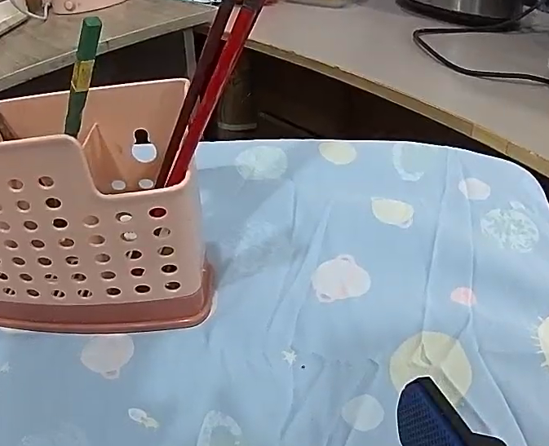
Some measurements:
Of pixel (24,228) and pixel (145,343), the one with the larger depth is pixel (145,343).
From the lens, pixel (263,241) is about 38.6 cm away.
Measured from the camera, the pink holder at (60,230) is 27.4 cm away.
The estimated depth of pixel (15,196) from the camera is 25.7 cm.
